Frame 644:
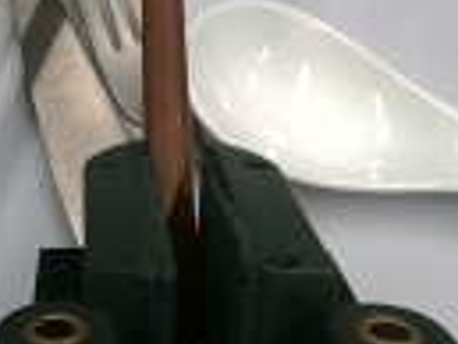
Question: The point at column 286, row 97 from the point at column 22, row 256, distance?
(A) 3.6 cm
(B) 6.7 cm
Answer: (B)

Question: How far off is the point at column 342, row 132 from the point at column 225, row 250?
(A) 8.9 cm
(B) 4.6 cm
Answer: (A)

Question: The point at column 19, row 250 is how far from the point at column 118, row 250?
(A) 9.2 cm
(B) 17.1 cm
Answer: (A)

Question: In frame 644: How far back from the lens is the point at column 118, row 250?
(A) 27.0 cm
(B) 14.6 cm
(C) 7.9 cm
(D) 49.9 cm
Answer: (C)

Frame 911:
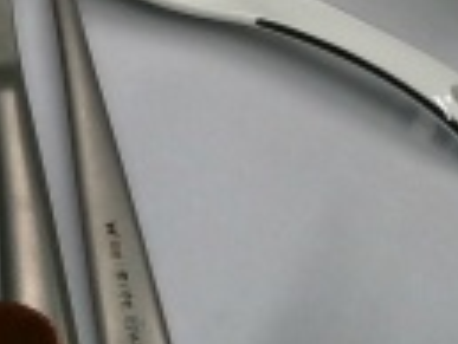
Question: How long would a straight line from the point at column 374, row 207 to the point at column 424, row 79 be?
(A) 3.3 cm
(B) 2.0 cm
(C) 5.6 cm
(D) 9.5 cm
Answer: (A)

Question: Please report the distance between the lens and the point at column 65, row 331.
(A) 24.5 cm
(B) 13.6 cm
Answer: (B)

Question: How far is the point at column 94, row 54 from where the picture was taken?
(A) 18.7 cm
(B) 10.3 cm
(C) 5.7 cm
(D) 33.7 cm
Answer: (A)

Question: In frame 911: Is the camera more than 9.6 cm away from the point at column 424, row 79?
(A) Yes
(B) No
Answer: (A)

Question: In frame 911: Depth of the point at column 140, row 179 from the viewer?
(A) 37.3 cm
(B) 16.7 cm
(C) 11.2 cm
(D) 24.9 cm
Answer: (B)

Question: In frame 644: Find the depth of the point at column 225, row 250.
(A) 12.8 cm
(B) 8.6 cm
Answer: (B)

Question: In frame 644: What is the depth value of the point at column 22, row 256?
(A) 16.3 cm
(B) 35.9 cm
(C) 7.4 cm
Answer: (A)

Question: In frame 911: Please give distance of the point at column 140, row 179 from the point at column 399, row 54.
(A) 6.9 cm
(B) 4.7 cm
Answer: (A)

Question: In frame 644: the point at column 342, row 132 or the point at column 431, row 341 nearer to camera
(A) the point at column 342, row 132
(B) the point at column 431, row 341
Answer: (B)

